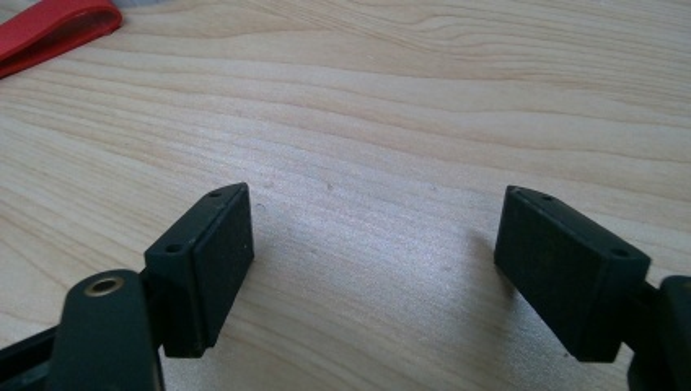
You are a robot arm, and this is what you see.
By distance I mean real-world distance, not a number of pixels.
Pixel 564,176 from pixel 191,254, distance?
Going straight from pixel 564,176 to pixel 191,254 covers 4.6 inches.

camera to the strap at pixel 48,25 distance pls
Relative to the camera, the strap at pixel 48,25 sits at a depth of 5.3 inches.

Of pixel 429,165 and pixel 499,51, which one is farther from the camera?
Of pixel 499,51 and pixel 429,165, the more distant from the viewpoint is pixel 499,51.

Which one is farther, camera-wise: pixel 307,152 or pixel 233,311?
Between pixel 307,152 and pixel 233,311, the one lying at greater depth is pixel 307,152.

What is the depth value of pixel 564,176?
Pixel 564,176 sits 4.6 inches from the camera.

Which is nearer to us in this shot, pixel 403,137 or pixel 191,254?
The nearer to the camera, of pixel 403,137 and pixel 191,254, is pixel 191,254.

